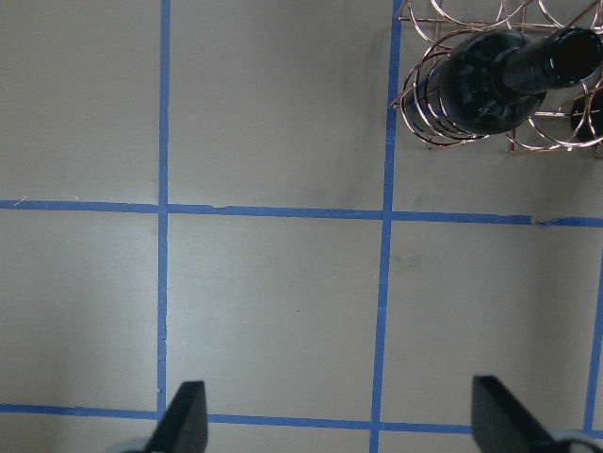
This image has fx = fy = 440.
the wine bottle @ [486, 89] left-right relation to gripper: right
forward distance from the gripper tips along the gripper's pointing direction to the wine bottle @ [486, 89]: 13.3 cm
